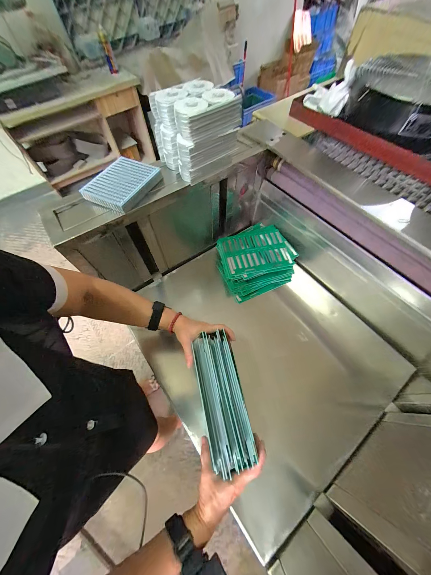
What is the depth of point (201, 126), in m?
0.40
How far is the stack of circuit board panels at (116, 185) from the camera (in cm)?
47.6
